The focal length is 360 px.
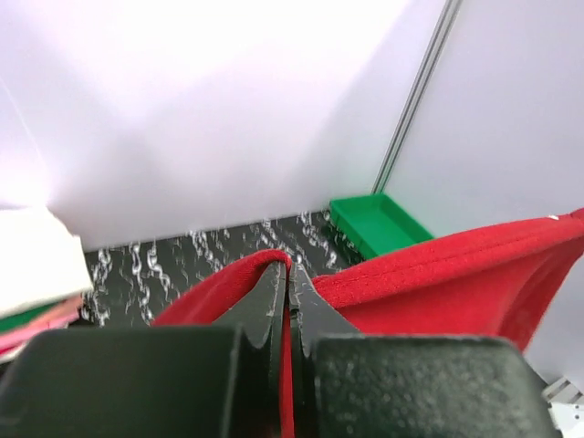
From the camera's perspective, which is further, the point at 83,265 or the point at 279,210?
the point at 279,210

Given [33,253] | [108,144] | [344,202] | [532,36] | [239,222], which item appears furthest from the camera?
[344,202]

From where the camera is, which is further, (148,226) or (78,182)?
(148,226)

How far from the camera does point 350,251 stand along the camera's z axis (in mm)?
1068

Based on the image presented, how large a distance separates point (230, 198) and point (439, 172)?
0.62 m

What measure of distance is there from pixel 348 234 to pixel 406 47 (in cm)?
54.7

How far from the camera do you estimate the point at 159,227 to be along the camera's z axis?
3.060 ft

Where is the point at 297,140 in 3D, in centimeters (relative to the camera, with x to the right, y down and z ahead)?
(1.0, -22.2, 96.9)

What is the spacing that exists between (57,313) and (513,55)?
3.705 feet

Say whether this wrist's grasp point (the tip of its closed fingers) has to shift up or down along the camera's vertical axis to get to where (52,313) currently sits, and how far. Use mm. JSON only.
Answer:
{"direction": "down", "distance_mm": 150}

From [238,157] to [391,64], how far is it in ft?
1.58

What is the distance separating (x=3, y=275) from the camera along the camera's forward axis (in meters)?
0.59

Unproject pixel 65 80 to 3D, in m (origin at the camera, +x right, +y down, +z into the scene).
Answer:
(-0.406, -0.252, 0.625)

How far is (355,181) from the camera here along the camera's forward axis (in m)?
1.20

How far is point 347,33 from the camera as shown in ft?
2.74

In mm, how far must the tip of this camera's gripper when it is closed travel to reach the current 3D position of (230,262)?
804

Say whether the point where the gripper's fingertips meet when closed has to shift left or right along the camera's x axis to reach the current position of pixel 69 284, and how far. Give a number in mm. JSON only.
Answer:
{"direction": "left", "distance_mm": 404}

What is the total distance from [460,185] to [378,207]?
1.048 ft

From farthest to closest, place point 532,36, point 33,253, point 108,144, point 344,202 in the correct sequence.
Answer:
point 344,202 > point 532,36 > point 108,144 > point 33,253

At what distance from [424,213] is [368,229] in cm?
18.5

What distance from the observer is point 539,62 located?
2.582 feet

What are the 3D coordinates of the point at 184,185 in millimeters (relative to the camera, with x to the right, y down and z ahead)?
(-271, -92, 888)

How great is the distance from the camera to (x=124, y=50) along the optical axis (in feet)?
2.10

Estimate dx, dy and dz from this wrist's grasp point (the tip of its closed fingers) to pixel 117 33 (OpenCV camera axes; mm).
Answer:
(-308, -352, 469)

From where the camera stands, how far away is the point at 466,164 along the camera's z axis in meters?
0.99

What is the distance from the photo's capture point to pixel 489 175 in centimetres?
93.6

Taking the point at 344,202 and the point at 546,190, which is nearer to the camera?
the point at 546,190
